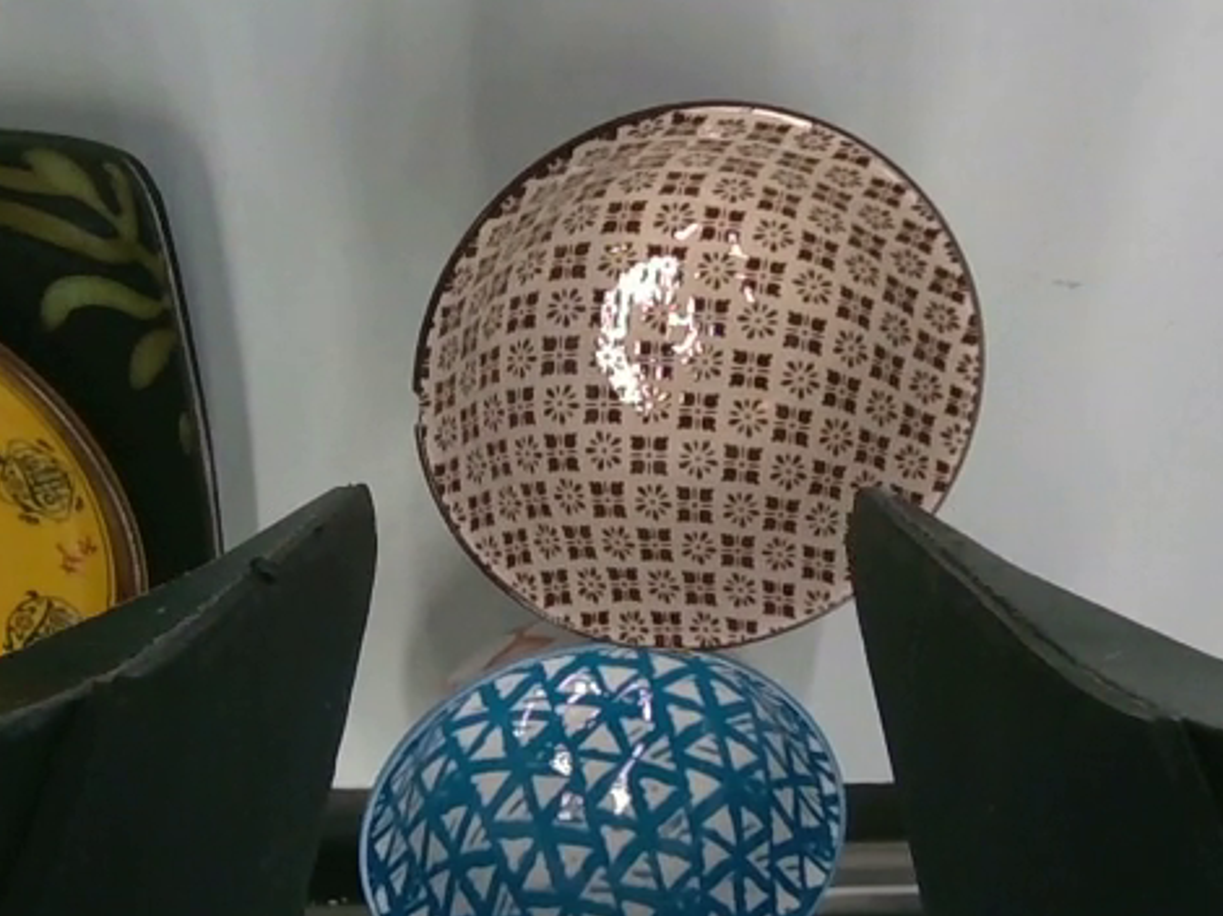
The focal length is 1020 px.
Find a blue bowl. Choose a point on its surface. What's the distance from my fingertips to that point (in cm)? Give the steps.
Where the fingertips would meet: pixel (602, 495), depth ≈ 14.9 cm
Blue bowl: pixel (602, 831), depth ≈ 29.1 cm
Forward = object depth - fingertip depth = 29.1 - 14.9 = 14.2 cm
Right of the fingertips ≈ -0.1 cm
Down from the fingertips ≈ 11.4 cm
Distance = √(forward² + right² + down²) = √(14.2² + (-0.1)² + 11.4²) = 18.2 cm
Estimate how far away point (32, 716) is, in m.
0.07
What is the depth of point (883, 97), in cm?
25.2
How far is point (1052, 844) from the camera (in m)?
0.08
